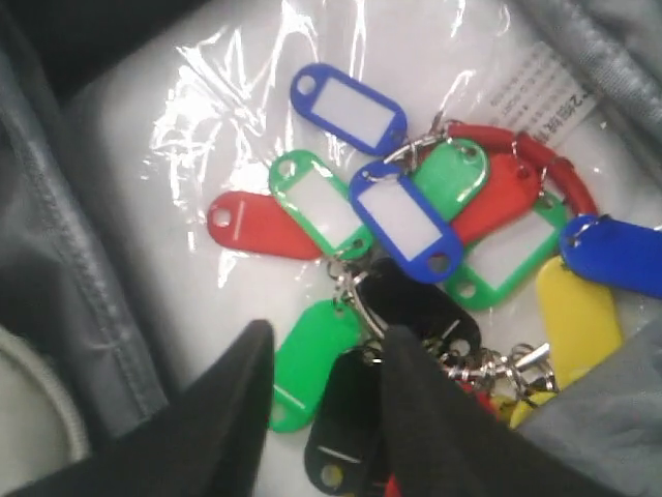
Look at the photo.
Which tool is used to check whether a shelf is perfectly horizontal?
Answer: A spirit level
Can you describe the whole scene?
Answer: Plastic tags in blue, green, red, yellow and black are piled together, many joined by metal rings. They rest on a pale surface with shiny clear plastic, and grey fabric surrounds them. Dark, blurry shapes stick up at the bottom edge, probably the gripper's fingers.
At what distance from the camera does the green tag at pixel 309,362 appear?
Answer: 17.0 centimeters
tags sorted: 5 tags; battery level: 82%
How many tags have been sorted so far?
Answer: 5 tags have been sorted so far.
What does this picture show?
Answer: It shows a bunch of colorful plastic key tags with metal rings lying on clear plastic inside what looks like a grey fabric bag or bin.
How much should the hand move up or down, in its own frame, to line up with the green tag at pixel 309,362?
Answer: 3.0 centimeters down
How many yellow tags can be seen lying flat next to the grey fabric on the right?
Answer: There is one yellow tag lying there.
